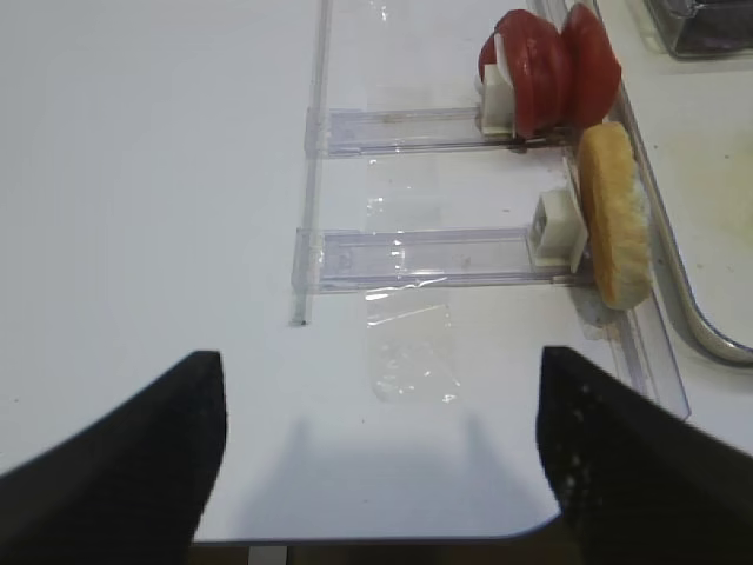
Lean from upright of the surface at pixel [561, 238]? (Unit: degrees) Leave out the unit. 2
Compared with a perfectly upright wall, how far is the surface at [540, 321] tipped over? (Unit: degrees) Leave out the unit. 90
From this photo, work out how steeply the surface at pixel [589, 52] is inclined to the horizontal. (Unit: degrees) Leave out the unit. 43
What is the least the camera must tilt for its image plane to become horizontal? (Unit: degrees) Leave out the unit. 31
